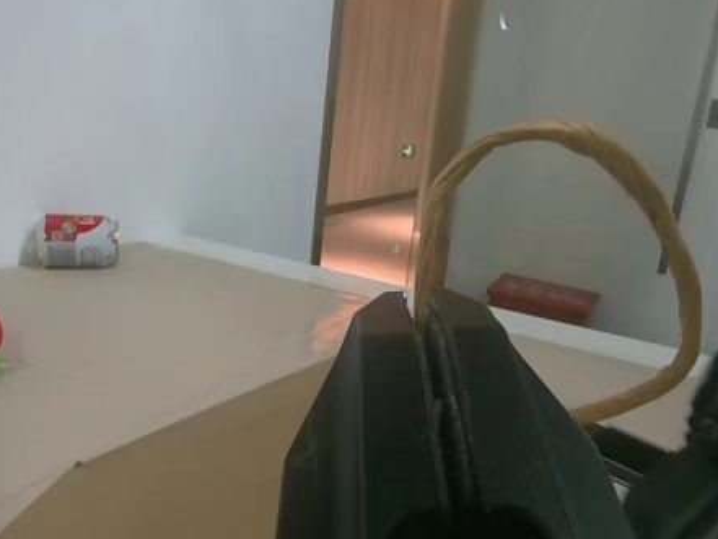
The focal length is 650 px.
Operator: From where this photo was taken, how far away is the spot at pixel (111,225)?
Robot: 782mm from the camera.
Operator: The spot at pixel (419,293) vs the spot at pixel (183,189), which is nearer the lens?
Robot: The spot at pixel (419,293), by the look of it.
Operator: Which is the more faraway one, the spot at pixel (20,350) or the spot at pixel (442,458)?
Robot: Farther: the spot at pixel (20,350)
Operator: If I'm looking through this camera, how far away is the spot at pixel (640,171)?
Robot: About 84mm from the camera.
